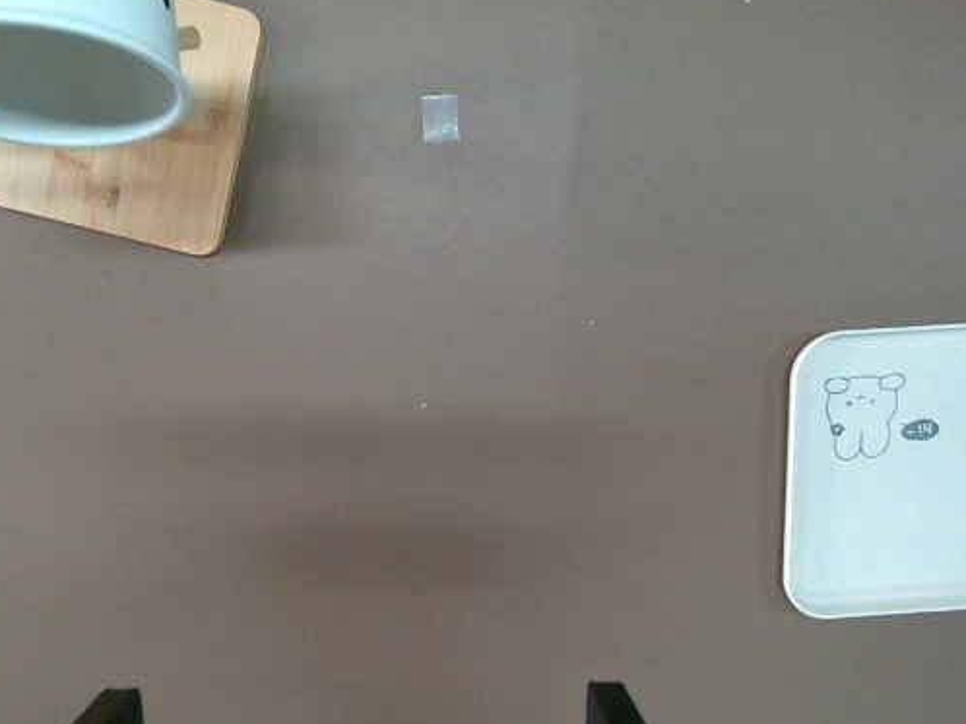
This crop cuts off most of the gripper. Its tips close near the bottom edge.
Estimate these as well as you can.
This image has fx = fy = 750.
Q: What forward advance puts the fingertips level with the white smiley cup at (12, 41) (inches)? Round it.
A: 4
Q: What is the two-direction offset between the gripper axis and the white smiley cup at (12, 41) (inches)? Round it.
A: 5 to the left and 7 up
